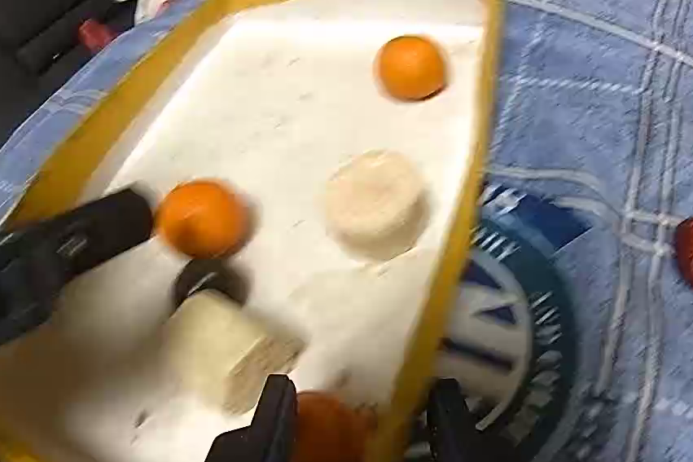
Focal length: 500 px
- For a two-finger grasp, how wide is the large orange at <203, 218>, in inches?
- That'd be about 1.4 inches.
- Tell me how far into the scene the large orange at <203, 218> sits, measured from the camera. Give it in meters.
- Somewhere near 0.186 meters.
